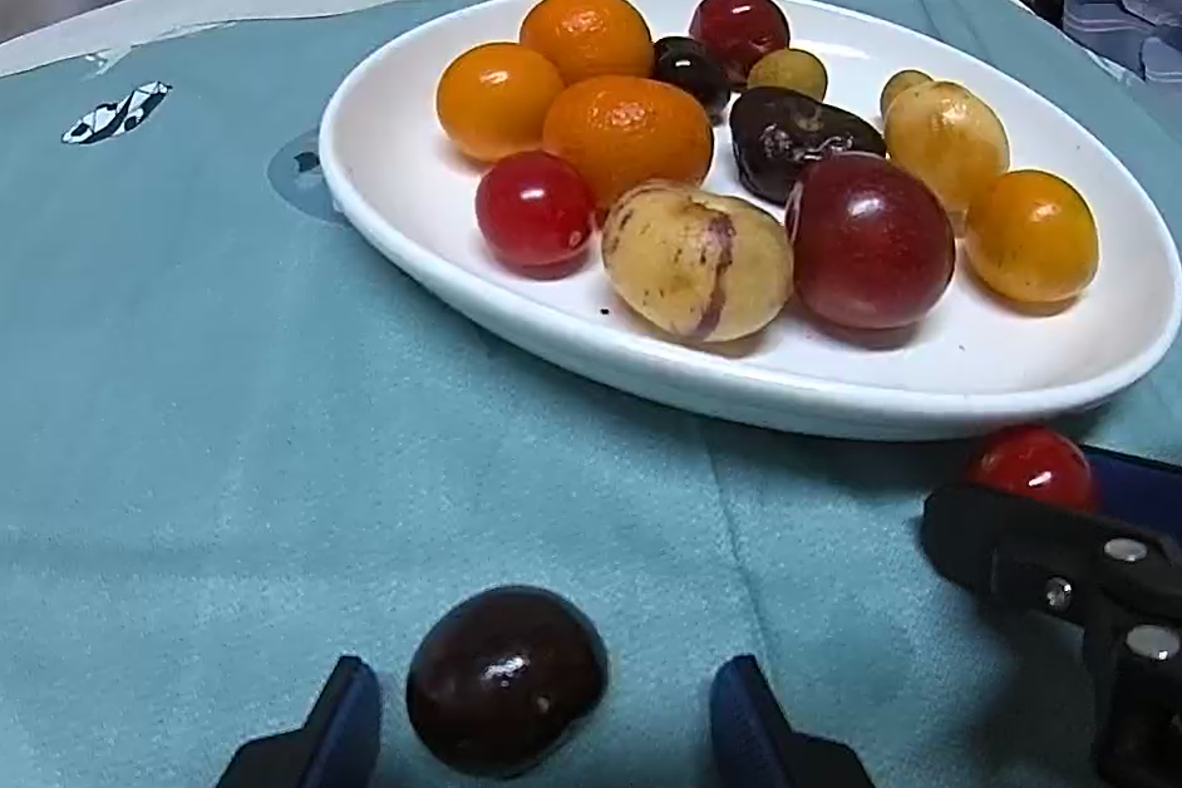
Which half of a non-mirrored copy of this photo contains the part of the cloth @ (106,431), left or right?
left
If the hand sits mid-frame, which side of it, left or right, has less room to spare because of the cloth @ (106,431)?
left
